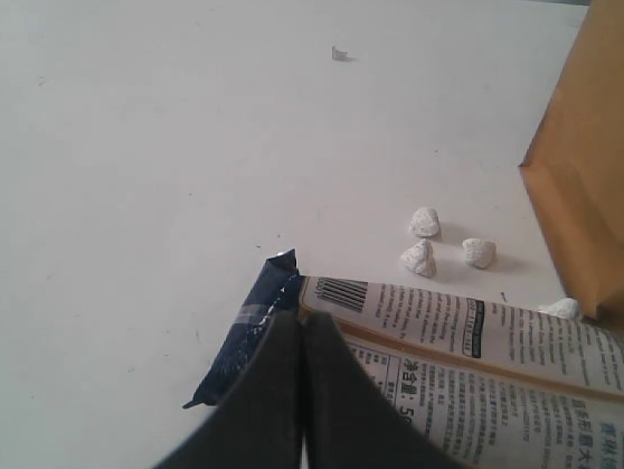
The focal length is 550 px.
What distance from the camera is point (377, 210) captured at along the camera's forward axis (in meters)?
0.354

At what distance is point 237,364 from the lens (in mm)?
235

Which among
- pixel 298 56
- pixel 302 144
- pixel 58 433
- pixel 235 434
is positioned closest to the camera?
pixel 235 434

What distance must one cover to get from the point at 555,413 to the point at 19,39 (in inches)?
20.13

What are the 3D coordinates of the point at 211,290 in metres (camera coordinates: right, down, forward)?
(-0.053, 0.030, 0.294)

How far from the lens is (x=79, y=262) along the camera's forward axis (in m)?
0.301

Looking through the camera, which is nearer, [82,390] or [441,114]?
[82,390]

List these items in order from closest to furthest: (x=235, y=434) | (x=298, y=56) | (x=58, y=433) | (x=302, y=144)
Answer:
(x=235, y=434)
(x=58, y=433)
(x=302, y=144)
(x=298, y=56)

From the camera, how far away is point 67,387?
0.249 meters

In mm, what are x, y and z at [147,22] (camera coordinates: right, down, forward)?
(-166, -213, 542)

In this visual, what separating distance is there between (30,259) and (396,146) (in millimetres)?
258

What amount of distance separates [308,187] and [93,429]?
19.4 centimetres

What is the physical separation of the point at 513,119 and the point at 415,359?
11.28 inches

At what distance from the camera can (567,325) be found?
0.268 m

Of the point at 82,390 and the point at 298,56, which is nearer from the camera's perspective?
the point at 82,390

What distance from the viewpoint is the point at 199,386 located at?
0.785 feet

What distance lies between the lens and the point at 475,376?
0.239 metres

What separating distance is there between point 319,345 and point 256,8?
22.03 inches

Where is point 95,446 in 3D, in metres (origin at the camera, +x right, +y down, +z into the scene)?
(-0.090, 0.087, 0.233)

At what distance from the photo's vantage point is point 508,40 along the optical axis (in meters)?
0.575

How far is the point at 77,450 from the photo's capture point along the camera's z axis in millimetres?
231

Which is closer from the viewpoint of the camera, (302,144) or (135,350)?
(135,350)

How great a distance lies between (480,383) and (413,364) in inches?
1.09
